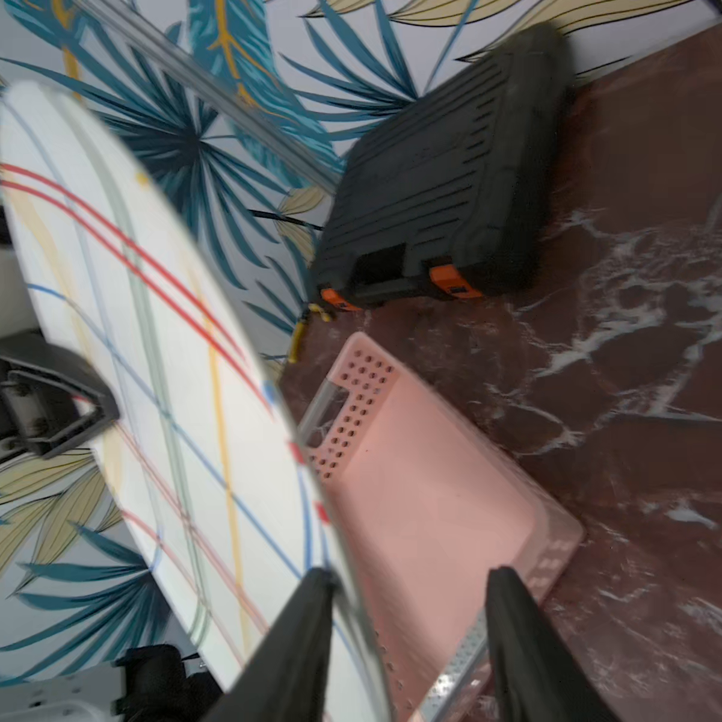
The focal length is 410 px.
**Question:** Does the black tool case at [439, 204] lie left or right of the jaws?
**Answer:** Right for the black tool case at [439, 204].

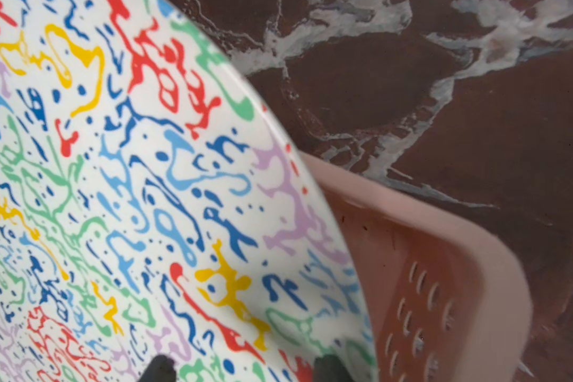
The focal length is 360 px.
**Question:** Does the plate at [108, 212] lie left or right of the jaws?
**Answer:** Left for the plate at [108, 212].

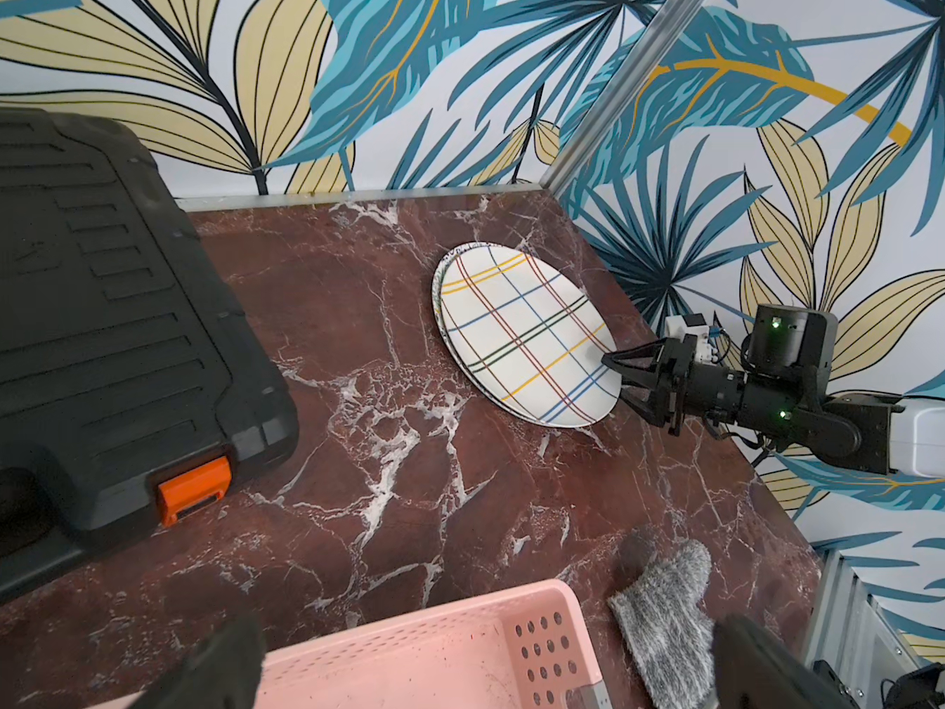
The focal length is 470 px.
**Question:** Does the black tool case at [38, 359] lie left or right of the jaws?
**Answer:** Left for the black tool case at [38, 359].

